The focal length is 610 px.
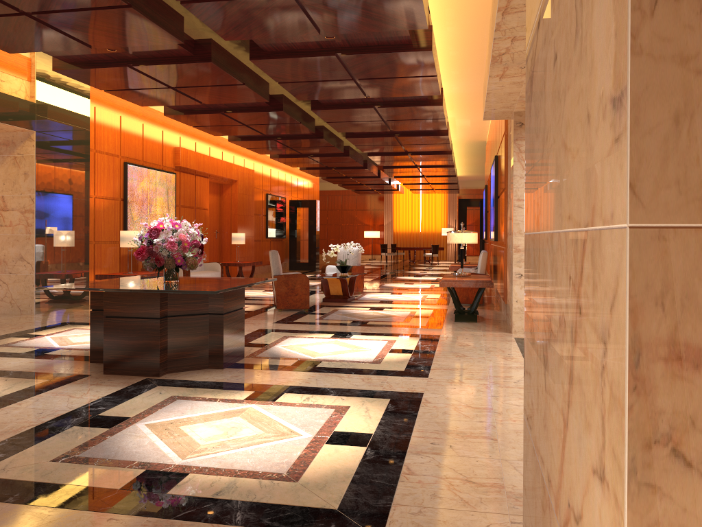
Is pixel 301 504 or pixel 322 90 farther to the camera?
pixel 322 90

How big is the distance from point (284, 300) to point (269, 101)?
10.2 feet

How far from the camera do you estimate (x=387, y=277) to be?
1795cm

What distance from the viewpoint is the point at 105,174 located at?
1092 cm

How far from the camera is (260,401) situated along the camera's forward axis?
4.36 meters

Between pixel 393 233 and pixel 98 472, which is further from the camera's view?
pixel 393 233

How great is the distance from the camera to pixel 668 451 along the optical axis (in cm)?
71

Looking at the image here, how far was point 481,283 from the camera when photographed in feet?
27.1

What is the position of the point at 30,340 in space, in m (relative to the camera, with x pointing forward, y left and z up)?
(6.87, 3.63, -1.14)

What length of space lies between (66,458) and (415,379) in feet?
8.98

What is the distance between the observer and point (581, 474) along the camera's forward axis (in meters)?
1.00

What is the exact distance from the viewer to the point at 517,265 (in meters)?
7.46

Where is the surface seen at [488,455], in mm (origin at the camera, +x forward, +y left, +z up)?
(3299, -746, -1173)

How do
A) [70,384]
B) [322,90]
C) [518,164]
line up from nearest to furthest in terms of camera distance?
[70,384] < [518,164] < [322,90]

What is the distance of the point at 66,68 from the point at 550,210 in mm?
7798

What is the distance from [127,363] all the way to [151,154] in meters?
8.18

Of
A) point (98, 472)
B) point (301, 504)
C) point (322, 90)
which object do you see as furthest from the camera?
point (322, 90)

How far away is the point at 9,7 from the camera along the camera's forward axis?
5.60m

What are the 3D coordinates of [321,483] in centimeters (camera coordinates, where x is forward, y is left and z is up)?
(291, 14, -117)

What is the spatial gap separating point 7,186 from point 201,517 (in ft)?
27.2

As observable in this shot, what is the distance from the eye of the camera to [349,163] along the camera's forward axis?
1732cm

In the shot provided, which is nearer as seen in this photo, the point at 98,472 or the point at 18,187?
the point at 98,472

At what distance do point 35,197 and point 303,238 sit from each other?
15.3 metres
